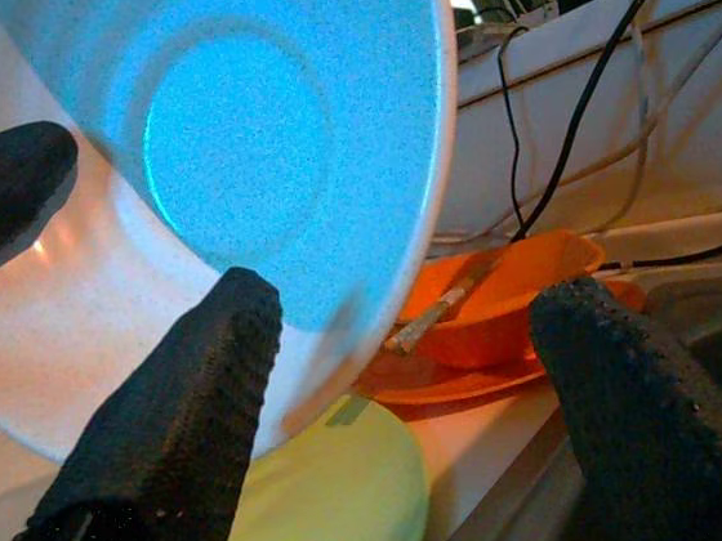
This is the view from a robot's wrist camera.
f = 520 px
Give me the range from the camera to the spot at (654, 474).
Approximately 2.6 inches.

How far away from the viewer does the orange bowl near (500, 293) sit?
Approximately 17.2 inches.

Of the spot at (154, 200) and the spot at (442, 383), which lies nearer to the camera?
The spot at (154, 200).

How much farther off is the spot at (539, 84) than the spot at (108, 128)?
Approximately 11.6 inches.

Measure the orange bowl near (500, 293) to the spot at (539, 84), straight line.
Approximately 7.8 inches.

